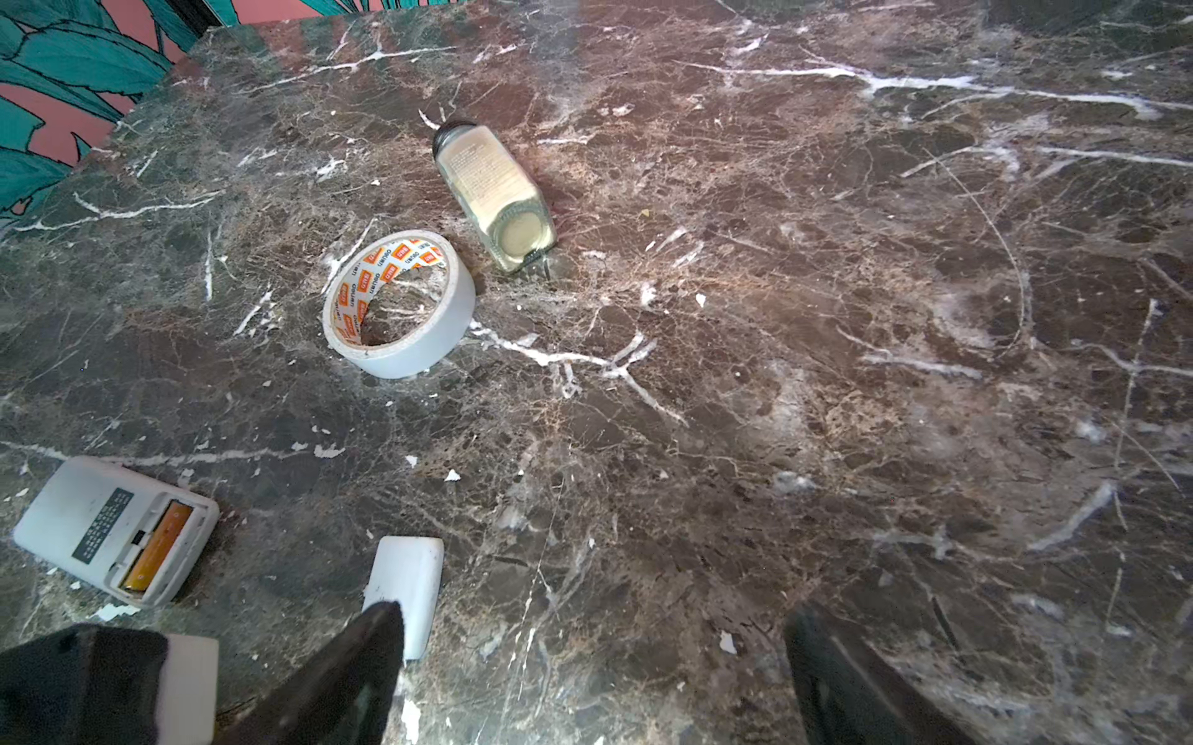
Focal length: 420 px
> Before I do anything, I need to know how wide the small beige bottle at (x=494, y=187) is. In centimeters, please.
4.3 centimeters.
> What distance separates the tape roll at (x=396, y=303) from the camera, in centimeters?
28.4 centimeters.
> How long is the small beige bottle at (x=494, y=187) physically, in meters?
0.106 meters.
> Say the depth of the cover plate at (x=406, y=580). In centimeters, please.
19.9 centimeters.
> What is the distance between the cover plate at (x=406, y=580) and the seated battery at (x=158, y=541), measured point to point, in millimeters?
153 millimeters.
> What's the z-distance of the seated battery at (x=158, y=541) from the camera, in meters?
0.229 meters.
